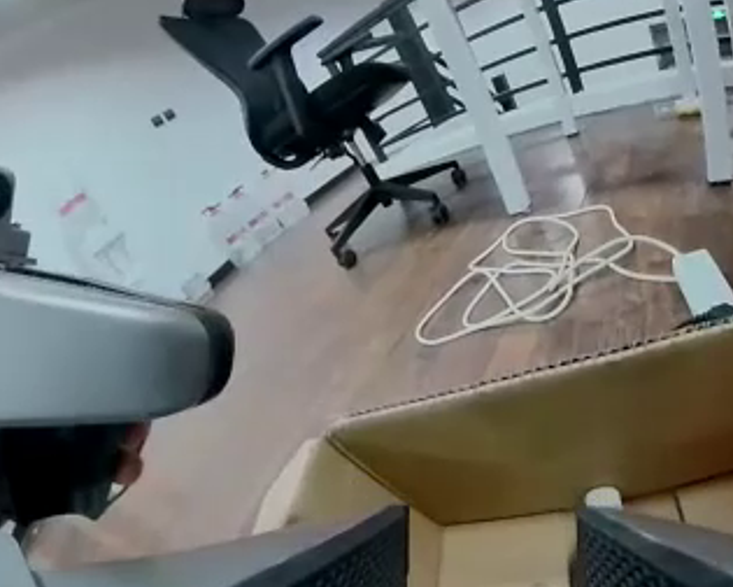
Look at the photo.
Q: What's the depth of the spot at pixel x=236, y=394 in this frame?
A: About 102.0 cm.
Q: What's the camera depth reading for the spot at pixel x=713, y=310?
A: About 25.4 cm.
Q: Distance of the spot at pixel x=210, y=110 from camera < 190 cm?
A: No.
Q: 600 cm: is the spot at pixel x=410, y=52 farther than that from the camera?
A: No.
